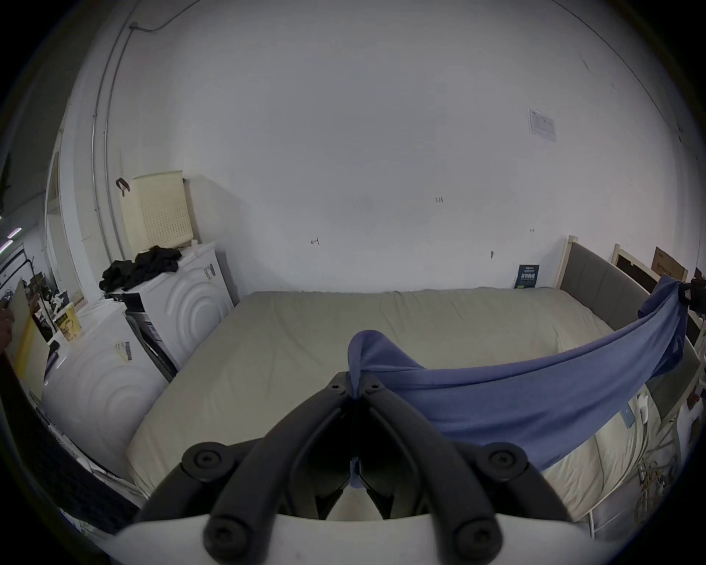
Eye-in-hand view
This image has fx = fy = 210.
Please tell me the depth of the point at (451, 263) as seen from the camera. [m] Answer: 1.046 m
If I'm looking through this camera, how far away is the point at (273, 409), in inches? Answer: 20.0 in
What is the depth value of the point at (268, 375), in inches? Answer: 24.5 in
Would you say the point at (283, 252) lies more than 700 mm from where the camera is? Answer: yep
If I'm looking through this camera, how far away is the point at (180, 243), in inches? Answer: 36.7 in
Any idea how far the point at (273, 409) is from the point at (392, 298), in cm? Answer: 72.7 cm
